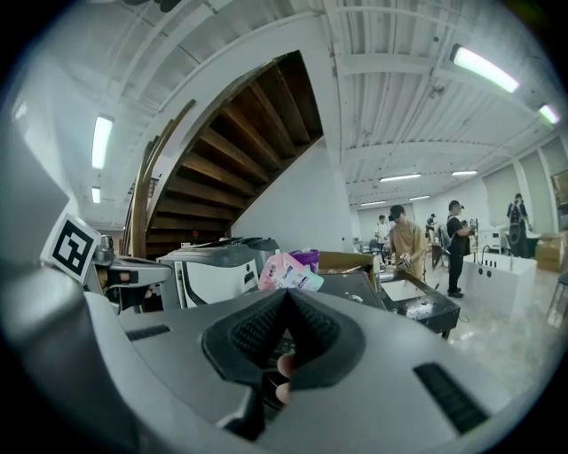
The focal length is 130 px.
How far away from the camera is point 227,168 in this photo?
1.38 meters

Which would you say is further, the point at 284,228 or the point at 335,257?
the point at 284,228

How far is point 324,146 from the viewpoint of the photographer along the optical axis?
175.5 centimetres

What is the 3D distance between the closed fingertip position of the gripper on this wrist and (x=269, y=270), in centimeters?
53.5

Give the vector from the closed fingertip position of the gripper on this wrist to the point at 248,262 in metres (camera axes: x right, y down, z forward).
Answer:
(-0.263, 0.205, 0.784)

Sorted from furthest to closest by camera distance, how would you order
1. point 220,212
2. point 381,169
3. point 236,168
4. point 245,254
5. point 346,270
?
point 381,169, point 220,212, point 236,168, point 346,270, point 245,254

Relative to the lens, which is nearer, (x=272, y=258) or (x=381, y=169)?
(x=272, y=258)

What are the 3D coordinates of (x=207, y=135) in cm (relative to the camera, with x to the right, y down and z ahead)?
(-65.0, -73.2, 87.4)

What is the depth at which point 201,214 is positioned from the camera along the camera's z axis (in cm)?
152.5

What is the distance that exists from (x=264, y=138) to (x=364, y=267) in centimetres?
169.1

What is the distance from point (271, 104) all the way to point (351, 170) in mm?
2653

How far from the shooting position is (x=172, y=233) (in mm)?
1482

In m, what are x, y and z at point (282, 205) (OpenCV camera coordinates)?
(-0.061, -0.282, 1.893)

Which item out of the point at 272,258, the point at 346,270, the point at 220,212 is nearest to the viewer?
the point at 272,258

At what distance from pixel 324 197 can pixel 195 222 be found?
1820 millimetres

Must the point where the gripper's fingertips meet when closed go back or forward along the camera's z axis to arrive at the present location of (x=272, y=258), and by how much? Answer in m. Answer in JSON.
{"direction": "forward", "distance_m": 0.515}

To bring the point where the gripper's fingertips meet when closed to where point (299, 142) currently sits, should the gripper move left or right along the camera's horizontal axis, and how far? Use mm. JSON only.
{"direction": "right", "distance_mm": 182}

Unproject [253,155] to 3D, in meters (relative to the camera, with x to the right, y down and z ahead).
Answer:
(-0.394, -0.816, 1.443)

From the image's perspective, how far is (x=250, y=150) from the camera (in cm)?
133.3

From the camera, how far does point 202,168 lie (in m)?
1.08

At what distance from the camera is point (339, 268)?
1158 mm

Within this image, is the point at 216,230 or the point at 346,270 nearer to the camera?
the point at 346,270

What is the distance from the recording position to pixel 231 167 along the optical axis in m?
1.37

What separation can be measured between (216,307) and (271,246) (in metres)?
1.47

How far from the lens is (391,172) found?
297.5 cm

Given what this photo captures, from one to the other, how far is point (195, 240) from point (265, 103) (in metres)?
1.74

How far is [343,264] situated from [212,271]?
1.06 meters
